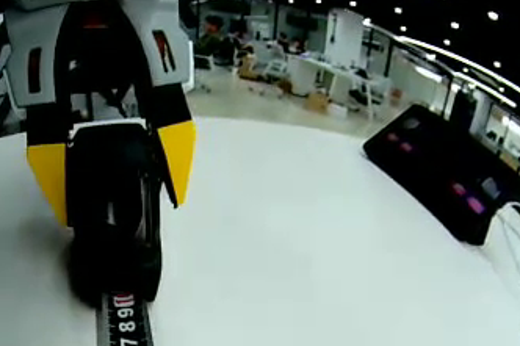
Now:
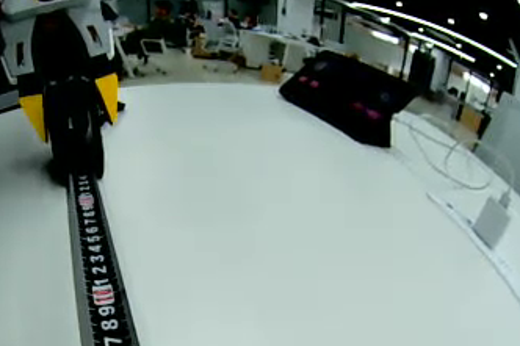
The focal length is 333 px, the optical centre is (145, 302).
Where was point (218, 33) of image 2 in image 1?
[266, 56]
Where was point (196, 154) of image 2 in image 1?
[288, 263]
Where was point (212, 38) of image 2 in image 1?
[260, 60]
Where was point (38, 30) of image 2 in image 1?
[69, 30]
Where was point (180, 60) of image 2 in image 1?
[226, 79]
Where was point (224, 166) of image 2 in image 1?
[328, 296]
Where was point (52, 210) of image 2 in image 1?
out of view
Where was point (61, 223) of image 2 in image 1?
out of view
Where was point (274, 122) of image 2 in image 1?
[371, 204]
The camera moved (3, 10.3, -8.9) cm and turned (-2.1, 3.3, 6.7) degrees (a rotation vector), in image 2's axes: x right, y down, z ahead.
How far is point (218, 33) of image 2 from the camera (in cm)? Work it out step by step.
Same point in image 1: (266, 56)
Lens distortion: too large to triangulate
Estimated depth ≈ 341.4 cm
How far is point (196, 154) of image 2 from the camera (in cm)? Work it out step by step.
Same point in image 1: (288, 263)
Lens distortion: too large to triangulate
Estimated depth ≈ 30.5 cm
